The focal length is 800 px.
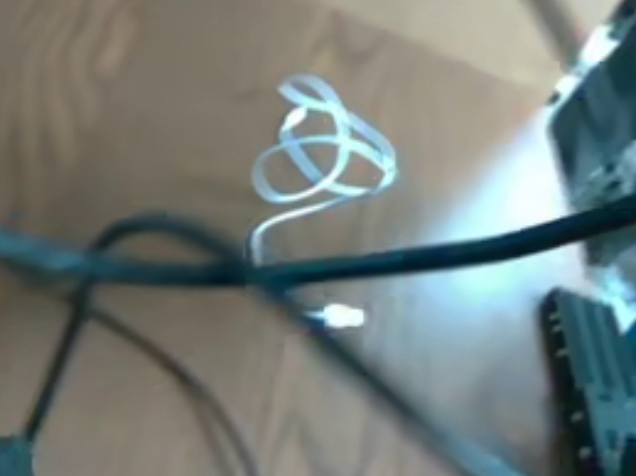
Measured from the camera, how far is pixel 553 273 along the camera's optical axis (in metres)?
0.705

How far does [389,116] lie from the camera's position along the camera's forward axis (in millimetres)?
768

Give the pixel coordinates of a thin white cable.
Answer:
(325, 150)

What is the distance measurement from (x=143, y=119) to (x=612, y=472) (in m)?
0.421

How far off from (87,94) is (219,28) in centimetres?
18.8

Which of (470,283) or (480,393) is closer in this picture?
(480,393)

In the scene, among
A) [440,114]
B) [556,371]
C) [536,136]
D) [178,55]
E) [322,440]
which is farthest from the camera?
[536,136]

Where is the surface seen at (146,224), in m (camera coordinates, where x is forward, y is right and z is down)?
(0.544, -0.116, -0.010)

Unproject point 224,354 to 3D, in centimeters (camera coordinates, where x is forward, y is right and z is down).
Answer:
(50.0, -5.7, 7.1)

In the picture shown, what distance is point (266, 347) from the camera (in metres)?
0.516

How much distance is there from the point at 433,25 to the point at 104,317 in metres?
0.558

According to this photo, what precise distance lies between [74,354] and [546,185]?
52.1 centimetres

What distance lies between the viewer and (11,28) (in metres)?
0.625

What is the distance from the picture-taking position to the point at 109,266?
0.507m

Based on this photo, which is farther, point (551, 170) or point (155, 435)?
point (551, 170)

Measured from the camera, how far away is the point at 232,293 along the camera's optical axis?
1.754 ft

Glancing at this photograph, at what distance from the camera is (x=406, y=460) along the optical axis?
1.650 feet

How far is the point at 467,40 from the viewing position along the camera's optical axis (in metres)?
0.895
